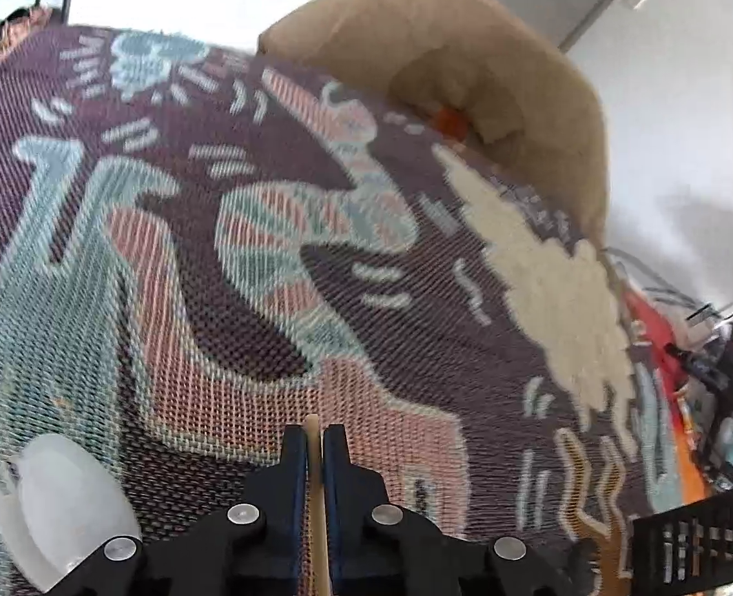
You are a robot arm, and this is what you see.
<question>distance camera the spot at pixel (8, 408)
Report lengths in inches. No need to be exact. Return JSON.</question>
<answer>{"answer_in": 3}</answer>
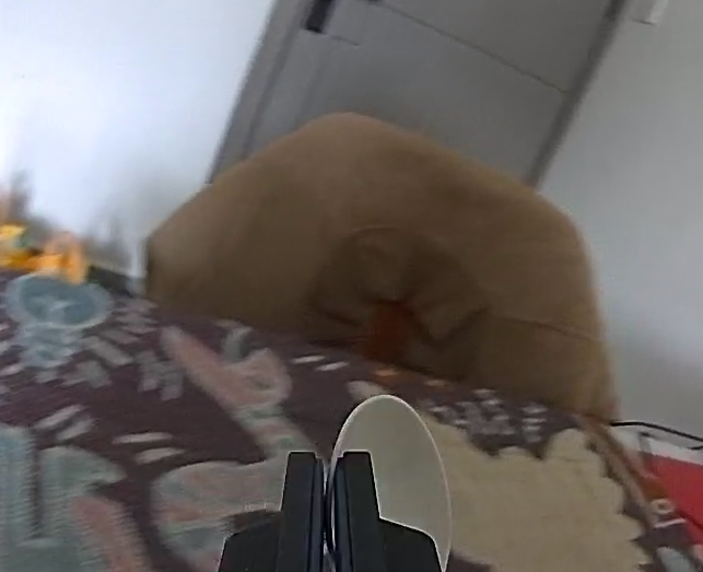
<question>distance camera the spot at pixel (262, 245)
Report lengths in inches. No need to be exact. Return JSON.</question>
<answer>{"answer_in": 28}</answer>
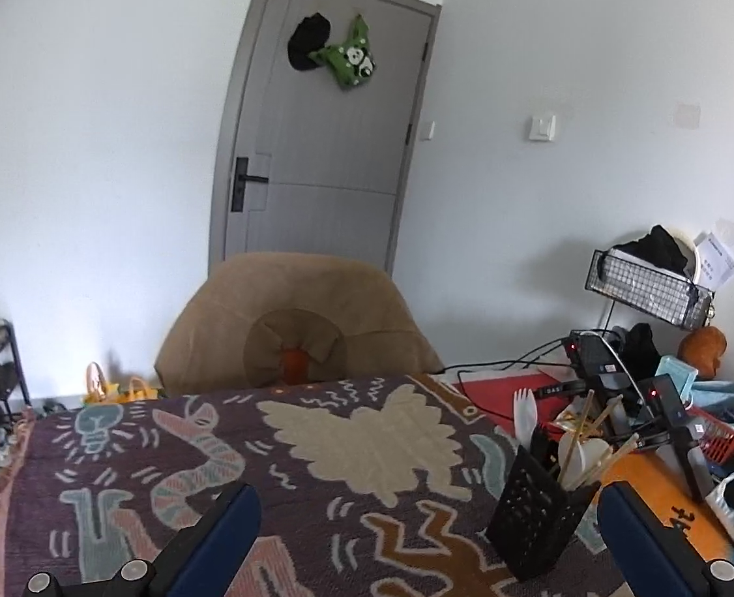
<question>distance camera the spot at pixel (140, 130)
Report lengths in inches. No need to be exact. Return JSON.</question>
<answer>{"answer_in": 51}</answer>
